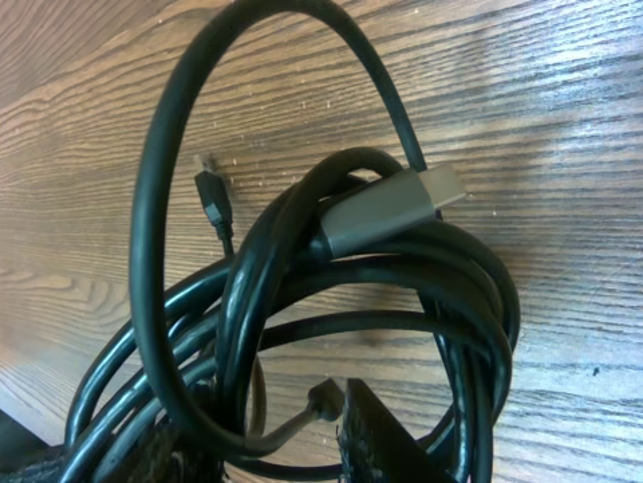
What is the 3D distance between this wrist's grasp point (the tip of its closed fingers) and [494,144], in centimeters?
11.2

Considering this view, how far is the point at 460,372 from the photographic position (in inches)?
4.65

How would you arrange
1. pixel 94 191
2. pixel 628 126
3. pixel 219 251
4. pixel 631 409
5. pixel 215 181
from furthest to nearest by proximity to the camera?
pixel 94 191, pixel 219 251, pixel 215 181, pixel 631 409, pixel 628 126

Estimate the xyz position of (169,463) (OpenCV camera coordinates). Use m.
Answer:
(-0.021, 0.030, 0.058)

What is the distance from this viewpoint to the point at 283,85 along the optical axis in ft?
0.643

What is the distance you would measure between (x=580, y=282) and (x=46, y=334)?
51.7cm

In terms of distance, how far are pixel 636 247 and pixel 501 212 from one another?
4.0 cm

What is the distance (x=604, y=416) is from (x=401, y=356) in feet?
0.250

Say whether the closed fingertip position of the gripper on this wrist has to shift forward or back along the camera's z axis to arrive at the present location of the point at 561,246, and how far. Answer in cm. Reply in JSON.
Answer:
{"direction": "forward", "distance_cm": 5.7}

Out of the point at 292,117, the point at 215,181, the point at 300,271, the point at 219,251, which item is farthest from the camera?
the point at 219,251

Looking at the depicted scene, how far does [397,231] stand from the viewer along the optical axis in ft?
0.304

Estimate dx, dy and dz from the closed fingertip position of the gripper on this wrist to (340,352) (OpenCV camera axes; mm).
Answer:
(17, 21, 126)

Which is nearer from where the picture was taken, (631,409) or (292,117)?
(631,409)

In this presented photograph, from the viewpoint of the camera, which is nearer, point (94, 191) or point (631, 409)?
point (631, 409)

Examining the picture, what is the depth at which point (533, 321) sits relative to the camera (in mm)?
164

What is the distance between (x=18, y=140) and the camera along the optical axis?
1.221 feet

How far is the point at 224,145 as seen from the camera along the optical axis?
226 mm

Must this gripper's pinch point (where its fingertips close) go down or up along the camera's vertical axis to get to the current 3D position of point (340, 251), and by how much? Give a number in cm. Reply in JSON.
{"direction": "up", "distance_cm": 3.2}

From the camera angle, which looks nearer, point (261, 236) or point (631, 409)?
point (261, 236)

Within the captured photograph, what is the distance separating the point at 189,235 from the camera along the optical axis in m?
0.265

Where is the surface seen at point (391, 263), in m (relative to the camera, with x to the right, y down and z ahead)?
(0.015, 0.005, 0.097)

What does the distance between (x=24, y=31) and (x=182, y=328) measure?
348 millimetres

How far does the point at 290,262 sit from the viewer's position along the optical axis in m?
0.088

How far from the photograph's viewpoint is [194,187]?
249 millimetres

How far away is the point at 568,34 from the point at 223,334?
133 mm

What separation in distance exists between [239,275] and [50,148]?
34.4 cm

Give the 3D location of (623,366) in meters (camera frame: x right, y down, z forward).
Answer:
(0.100, 0.042, 0.152)
